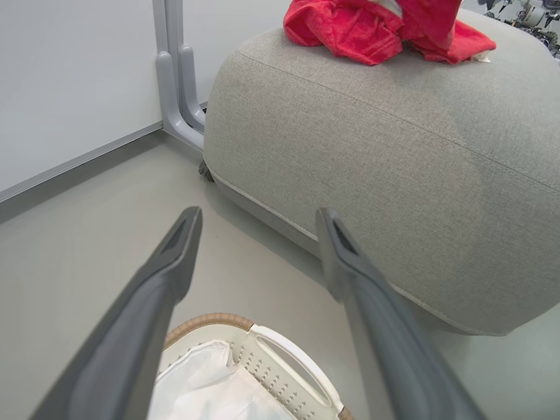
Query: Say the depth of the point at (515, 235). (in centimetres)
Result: 31.7 centimetres
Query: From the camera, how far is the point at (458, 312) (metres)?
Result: 0.396 metres
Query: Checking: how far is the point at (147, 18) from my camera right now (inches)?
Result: 19.9 inches
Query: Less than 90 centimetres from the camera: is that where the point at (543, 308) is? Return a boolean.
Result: True
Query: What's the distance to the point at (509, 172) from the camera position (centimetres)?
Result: 31.1 centimetres
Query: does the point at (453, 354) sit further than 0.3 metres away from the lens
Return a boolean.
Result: True
